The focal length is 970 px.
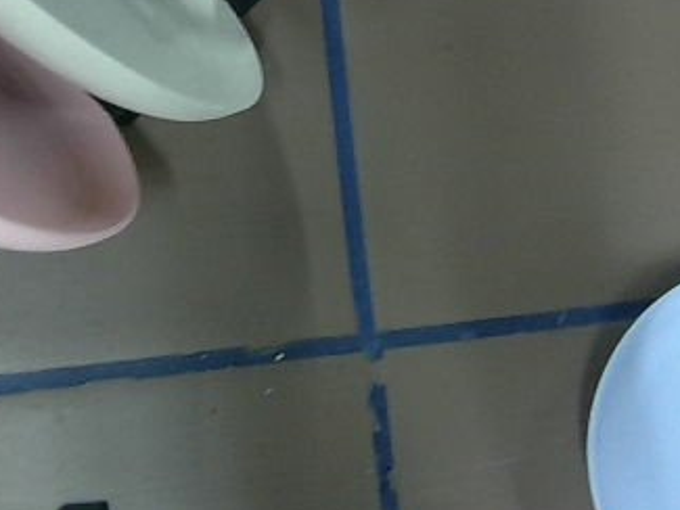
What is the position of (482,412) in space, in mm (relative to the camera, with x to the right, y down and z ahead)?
(75, 83, 524)

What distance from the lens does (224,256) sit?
49.7cm

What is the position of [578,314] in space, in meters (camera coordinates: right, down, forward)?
(0.129, 0.032, 0.534)

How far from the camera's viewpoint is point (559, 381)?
53.2cm

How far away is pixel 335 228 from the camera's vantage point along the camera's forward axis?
1.666 feet

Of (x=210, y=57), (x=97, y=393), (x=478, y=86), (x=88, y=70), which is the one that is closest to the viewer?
(x=88, y=70)

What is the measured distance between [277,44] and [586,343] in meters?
0.232

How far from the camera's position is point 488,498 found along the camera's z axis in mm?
525

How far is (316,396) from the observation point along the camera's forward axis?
0.507 meters

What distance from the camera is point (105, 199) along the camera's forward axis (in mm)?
404

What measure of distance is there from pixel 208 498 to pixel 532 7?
1.023 feet

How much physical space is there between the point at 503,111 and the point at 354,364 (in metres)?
0.158

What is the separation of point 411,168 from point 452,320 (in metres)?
0.084

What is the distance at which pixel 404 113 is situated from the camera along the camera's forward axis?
1.686 ft

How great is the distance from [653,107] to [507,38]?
9.3 centimetres

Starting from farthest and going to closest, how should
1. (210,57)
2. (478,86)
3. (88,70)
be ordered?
1. (478,86)
2. (210,57)
3. (88,70)

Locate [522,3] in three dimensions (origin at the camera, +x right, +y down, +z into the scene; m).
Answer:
(0.100, -0.139, 0.526)

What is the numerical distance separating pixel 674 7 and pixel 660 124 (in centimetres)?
6.8

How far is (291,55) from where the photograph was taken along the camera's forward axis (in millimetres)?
502

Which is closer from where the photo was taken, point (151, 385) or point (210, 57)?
point (210, 57)

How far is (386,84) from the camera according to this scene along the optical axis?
1.679ft

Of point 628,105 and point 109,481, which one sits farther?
point 628,105

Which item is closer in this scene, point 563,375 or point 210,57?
point 210,57
